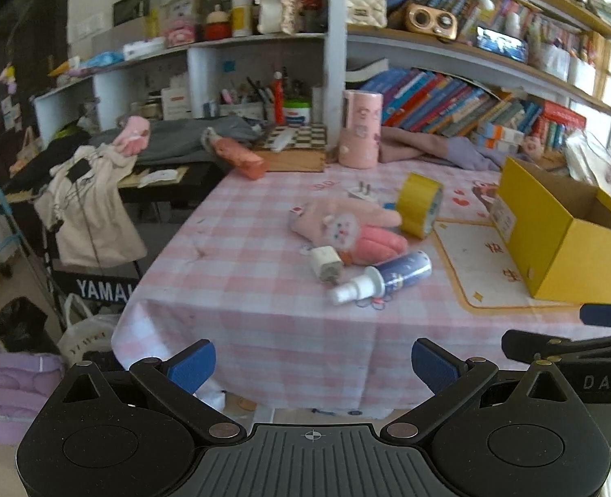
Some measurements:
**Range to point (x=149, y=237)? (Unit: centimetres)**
Measured from the camera, point (x=149, y=237) is 106.7 centimetres away.

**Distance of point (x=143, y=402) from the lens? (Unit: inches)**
The camera sees point (x=143, y=402) at a depth of 3.1 inches.

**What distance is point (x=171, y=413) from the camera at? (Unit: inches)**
The z-distance from the camera to point (x=171, y=413) is 2.5 inches.

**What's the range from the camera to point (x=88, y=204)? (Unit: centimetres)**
Looking through the camera, point (x=88, y=204) is about 54.9 centimetres away.

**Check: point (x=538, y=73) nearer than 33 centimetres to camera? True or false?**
False.

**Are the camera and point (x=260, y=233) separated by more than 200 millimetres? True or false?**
True.

